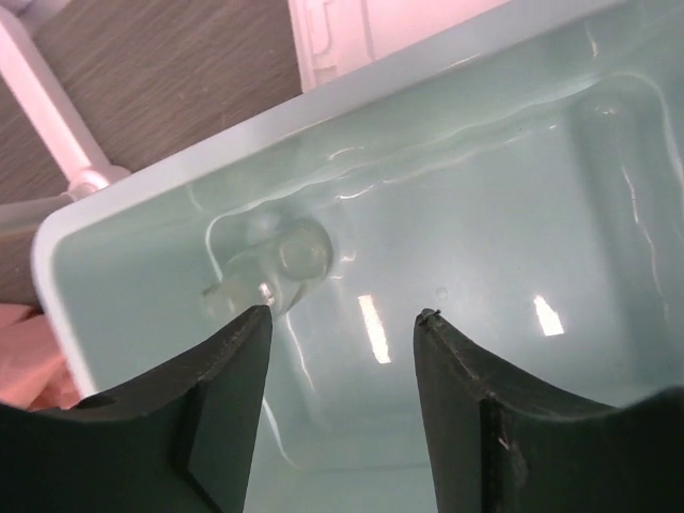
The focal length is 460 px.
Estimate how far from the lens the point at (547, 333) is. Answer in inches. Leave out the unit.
10.6
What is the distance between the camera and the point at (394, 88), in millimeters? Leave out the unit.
135
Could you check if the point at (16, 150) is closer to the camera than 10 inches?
nope
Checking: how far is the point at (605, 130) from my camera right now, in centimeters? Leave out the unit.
23.4
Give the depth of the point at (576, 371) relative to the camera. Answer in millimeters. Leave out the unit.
268
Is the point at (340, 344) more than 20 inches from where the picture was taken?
nope
